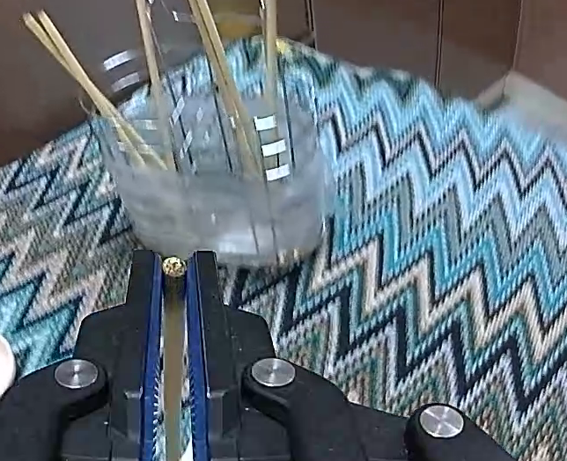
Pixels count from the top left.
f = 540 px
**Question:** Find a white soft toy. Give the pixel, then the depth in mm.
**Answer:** Not found.

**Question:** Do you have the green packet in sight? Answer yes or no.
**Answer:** No.

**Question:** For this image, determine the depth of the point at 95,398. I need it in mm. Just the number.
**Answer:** 79

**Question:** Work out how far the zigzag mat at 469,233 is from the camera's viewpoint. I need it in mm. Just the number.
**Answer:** 395

